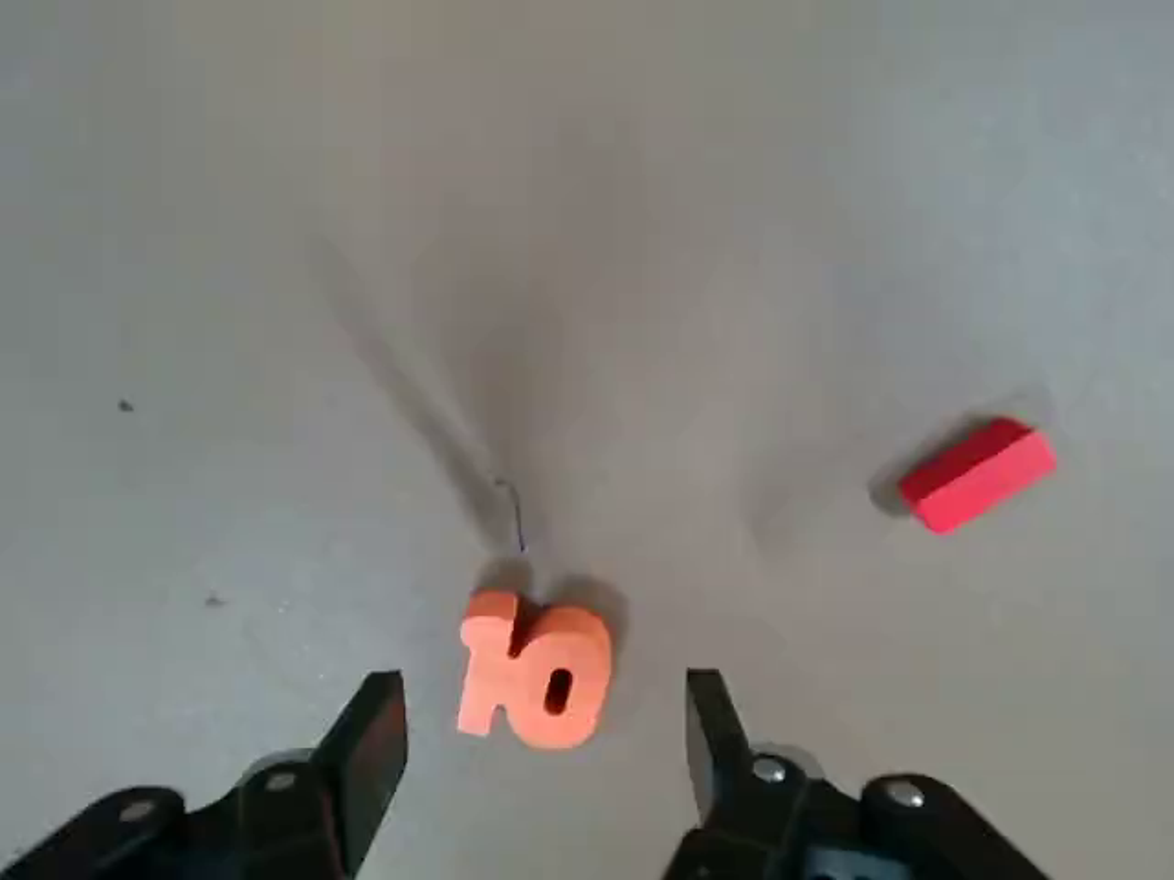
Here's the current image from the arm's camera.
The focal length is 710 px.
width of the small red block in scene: 16 mm
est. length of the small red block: 33 mm
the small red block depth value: 163 mm
